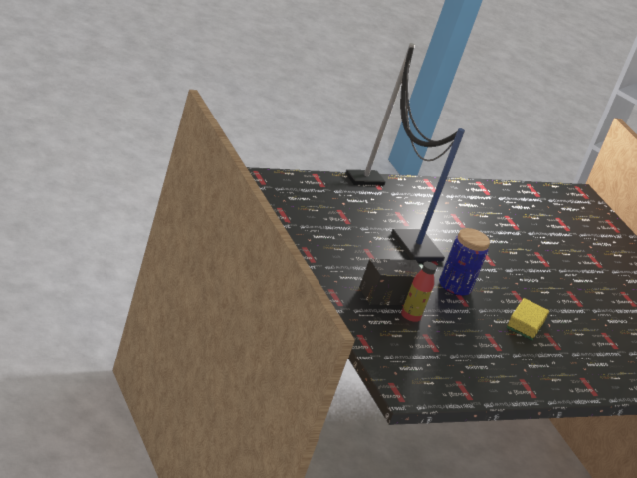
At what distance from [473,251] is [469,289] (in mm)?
105

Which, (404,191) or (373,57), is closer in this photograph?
(404,191)

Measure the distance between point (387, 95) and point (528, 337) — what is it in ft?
8.599

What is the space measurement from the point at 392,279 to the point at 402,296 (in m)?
0.061

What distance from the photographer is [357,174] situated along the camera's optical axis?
374.1cm

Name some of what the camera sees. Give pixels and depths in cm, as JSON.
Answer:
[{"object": "box", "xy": [388, 280], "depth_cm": 325.0}, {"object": "bottle", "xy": [419, 293], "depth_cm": 322.9}]

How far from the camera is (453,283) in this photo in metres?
3.393

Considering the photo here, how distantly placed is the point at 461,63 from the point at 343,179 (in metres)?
2.721

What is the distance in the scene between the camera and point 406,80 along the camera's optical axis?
141.17 inches

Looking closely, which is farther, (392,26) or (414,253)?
(392,26)

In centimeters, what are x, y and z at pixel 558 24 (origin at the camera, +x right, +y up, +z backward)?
(114.0, 101.7, -708.9)

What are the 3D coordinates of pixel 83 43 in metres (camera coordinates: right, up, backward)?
(-0.858, 0.713, -5.447)

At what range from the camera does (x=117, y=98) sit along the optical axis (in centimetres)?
516.3

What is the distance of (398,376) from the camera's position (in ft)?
10.065

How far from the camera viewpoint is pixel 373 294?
3.258 meters

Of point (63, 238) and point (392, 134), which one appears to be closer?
point (63, 238)

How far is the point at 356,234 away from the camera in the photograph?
11.535 feet

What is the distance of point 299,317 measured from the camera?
293.7 cm
